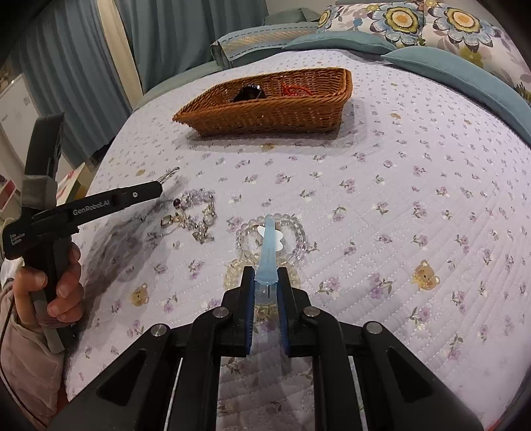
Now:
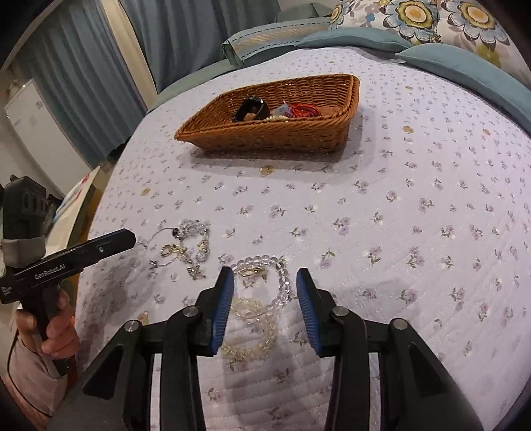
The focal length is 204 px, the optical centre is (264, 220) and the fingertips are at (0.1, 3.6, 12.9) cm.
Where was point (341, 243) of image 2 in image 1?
[350, 199]
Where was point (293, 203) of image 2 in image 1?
[298, 171]
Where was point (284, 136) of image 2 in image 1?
[284, 114]
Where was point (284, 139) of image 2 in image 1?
[284, 118]
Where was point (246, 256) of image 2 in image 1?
[256, 216]
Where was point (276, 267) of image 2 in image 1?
[290, 224]
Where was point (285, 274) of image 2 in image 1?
[299, 227]
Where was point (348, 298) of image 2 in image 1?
[366, 244]
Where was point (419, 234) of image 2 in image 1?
[418, 192]
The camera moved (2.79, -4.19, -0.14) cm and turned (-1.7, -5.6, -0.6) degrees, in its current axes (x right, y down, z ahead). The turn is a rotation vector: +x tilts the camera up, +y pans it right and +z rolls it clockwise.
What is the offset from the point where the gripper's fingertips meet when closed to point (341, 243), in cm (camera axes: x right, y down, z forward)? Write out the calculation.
Same point in image 1: (350, 199)
Lens distortion: small
With the camera's turn undone = (350, 199) rotated by (1.7, 5.6, 0.6) degrees = (375, 193)
Shift in y = 193 − 243 = -50 px
Pixels from centre = 193 − 220 = -27 px
Depth = (focal length × move down − pixels from centre × move ahead) ÷ shift = (204 × (-4.19) − (-27) × (-0.14)) ÷ (-50) = (-854.76 − 3.78) ÷ (-50) = -858.54 ÷ (-50) = 17.2 cm
Right of the camera ≈ 6.9 cm
Down from the camera ≈ 2.0 cm
From the fingertips = (right, down, depth) − fingertips = (6.9, 2.0, 17.2) − (0.1, 3.6, 12.9) = (6.8, -1.6, 4.3) cm
Between the fingers? no
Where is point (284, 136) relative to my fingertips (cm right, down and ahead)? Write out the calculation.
Same point in image 1: (284, 114)
Lens distortion: too large to triangulate
Depth by eye ≈ 23.0 cm
Right of the camera ≈ 2.4 cm
Down from the camera ≈ -10.2 cm
From the fingertips = (right, down, depth) − fingertips = (2.4, -10.2, 23.0) − (0.1, 3.6, 12.9) = (2.3, -13.8, 10.1) cm
Between the fingers? no
